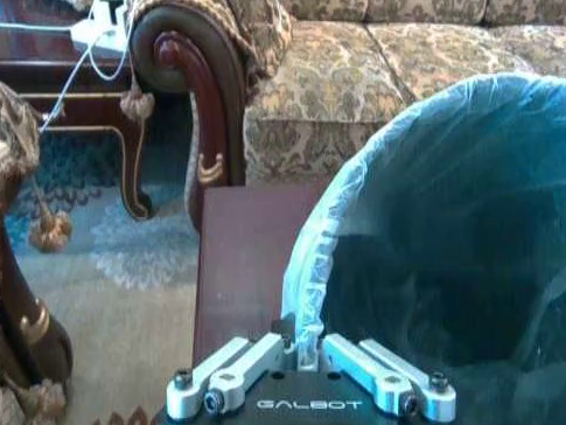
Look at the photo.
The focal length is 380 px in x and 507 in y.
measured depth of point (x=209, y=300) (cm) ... 62
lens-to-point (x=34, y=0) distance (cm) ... 137
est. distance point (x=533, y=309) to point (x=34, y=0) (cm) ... 168
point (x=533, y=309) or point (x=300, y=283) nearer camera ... point (x=300, y=283)
